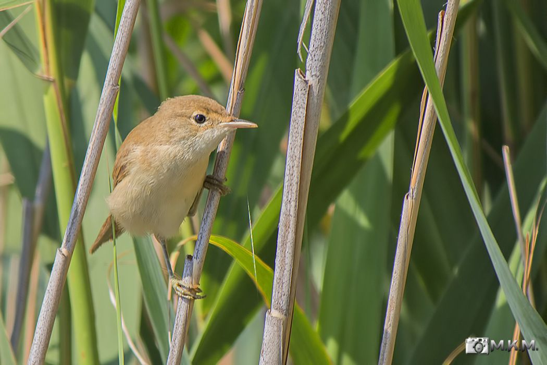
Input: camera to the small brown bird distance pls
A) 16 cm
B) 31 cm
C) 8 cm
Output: B) 31 cm
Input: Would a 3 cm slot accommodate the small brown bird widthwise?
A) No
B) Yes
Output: A) No
